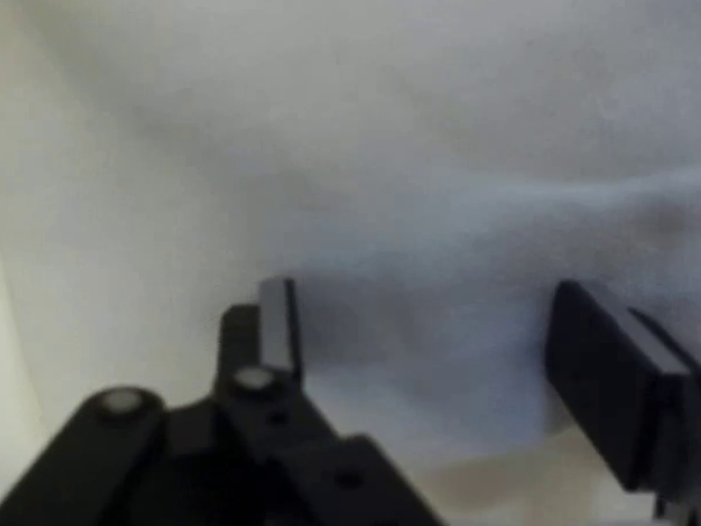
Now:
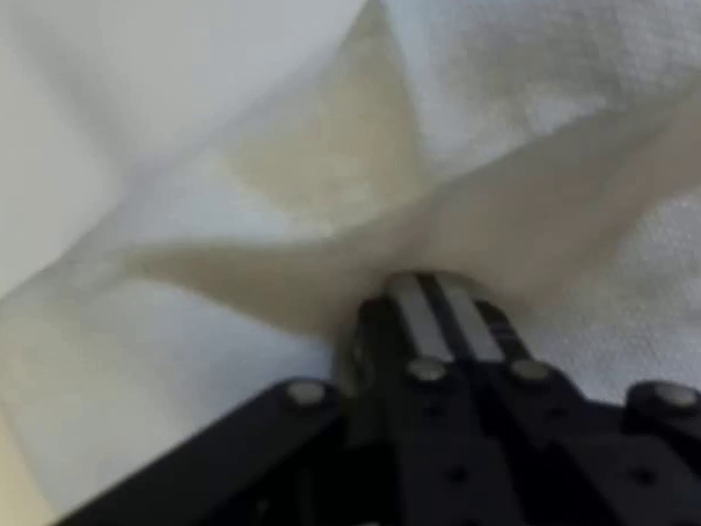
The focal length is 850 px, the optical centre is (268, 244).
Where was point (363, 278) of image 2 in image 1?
moved
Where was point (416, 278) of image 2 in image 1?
moved
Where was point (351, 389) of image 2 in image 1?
moved
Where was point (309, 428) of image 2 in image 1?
on the gripper
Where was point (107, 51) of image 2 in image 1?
out of view
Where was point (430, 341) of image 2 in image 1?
on the gripper
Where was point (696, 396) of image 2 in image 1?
on the gripper
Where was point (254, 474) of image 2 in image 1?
on the gripper
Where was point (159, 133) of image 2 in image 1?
out of view
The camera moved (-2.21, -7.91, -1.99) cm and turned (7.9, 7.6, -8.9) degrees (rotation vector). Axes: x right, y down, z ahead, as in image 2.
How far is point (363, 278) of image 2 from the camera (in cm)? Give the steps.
In image 1: it moved, so can't triangulate
Depth by eye ≈ 15.9 cm
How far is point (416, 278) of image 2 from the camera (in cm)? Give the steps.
In image 1: it moved, so can't triangulate
Depth by eye ≈ 16.5 cm
